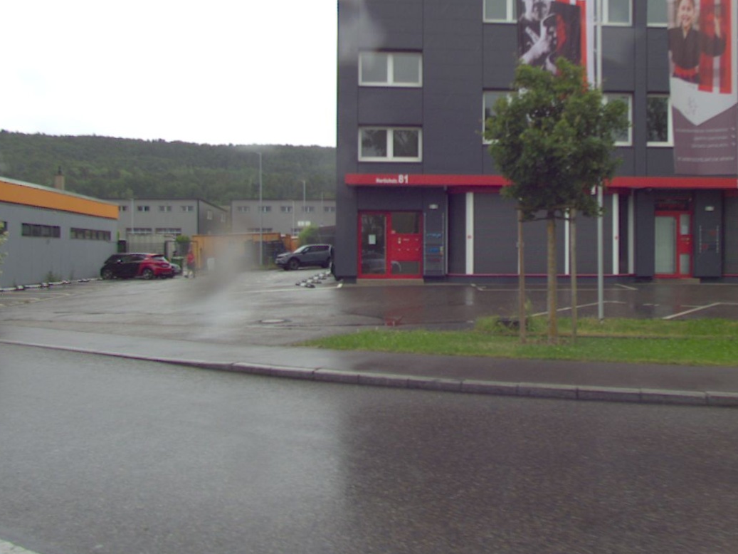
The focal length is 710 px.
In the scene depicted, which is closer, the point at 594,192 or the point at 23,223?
the point at 594,192

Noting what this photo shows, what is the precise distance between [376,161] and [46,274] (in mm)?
21229

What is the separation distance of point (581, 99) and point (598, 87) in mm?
587

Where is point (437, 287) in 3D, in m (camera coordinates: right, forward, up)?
(2.31, 23.64, -0.33)

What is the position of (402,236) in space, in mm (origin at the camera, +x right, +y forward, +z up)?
(1293, 26715, 1506)

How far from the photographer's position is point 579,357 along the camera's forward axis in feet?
26.8

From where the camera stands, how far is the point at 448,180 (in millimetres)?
22811

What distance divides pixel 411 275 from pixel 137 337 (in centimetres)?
1658

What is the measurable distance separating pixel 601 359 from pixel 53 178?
37414 millimetres

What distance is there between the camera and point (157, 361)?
961cm

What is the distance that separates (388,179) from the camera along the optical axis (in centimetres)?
2284

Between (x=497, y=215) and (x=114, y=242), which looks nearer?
(x=497, y=215)

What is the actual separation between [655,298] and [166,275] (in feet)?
95.7

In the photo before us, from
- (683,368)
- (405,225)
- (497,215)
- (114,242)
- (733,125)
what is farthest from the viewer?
(114,242)

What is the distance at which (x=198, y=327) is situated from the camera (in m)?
14.5

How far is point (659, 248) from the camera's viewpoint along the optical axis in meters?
24.2

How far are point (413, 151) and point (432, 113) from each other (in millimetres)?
2381

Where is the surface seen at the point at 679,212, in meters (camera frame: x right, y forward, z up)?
(13.11, 28.89, 2.63)

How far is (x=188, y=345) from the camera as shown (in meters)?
11.1

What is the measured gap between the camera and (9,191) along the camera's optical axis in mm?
32632

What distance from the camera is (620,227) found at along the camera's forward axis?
23.3m

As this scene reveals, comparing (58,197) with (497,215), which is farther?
(58,197)

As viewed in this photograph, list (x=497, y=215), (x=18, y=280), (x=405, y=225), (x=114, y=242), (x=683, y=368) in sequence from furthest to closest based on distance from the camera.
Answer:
(x=114, y=242), (x=18, y=280), (x=405, y=225), (x=497, y=215), (x=683, y=368)
